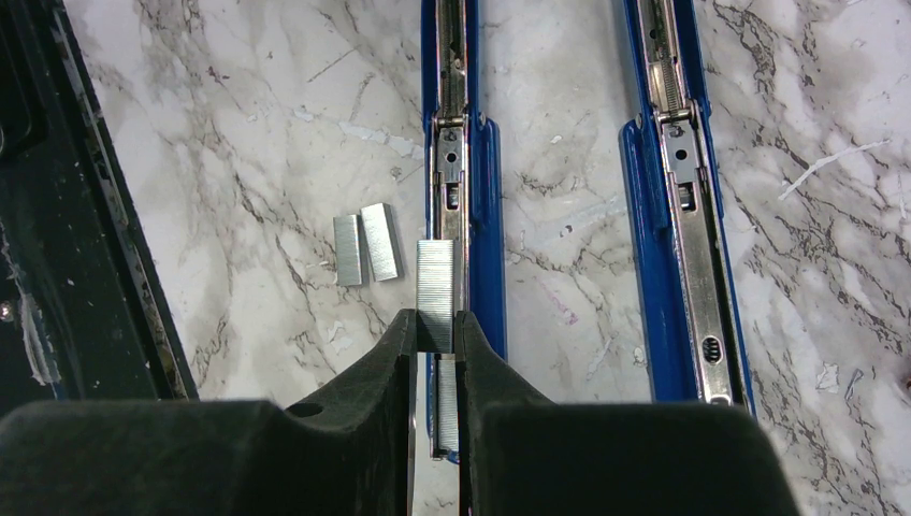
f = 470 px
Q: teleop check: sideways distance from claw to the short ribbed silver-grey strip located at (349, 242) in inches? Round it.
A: To line the gripper up with the short ribbed silver-grey strip located at (349, 242), it needs to move 2 in to the left.
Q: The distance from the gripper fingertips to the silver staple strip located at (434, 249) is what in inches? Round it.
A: The straight-line distance between the gripper tips and the silver staple strip located at (434, 249) is 1 in.
